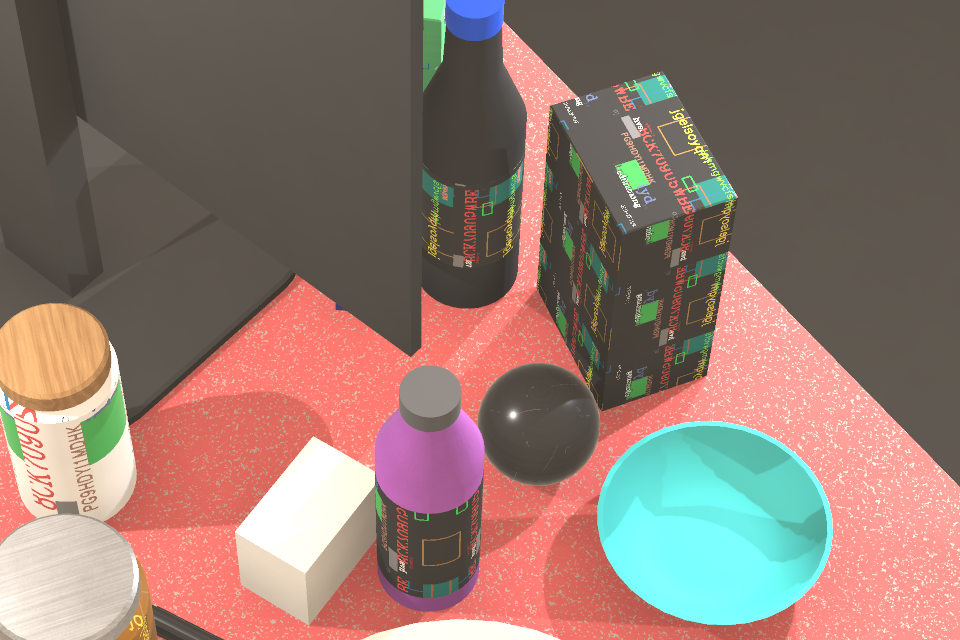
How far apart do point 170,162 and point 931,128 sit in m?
1.57

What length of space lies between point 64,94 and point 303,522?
255 mm

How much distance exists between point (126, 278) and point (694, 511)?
35.2cm

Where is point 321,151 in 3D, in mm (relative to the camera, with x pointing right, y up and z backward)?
(-74, 78, -1143)

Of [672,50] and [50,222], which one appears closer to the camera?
[50,222]

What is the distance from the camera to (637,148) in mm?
1275

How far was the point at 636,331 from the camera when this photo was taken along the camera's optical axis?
1324 millimetres

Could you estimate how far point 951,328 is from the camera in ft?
8.29

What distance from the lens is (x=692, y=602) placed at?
1302 mm

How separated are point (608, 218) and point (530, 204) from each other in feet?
0.69

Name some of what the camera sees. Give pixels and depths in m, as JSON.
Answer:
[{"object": "jar", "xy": [65, 413], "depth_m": 1.235}, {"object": "block", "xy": [308, 531], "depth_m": 1.265}]

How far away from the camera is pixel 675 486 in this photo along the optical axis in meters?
1.34

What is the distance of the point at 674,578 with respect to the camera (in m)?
1.31

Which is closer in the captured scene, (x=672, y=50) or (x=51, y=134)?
(x=51, y=134)

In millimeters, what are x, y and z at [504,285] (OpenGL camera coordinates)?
(14, 20, -1414)

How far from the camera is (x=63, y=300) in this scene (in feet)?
4.60

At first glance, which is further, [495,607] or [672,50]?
[672,50]

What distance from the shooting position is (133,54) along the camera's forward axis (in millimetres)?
1211
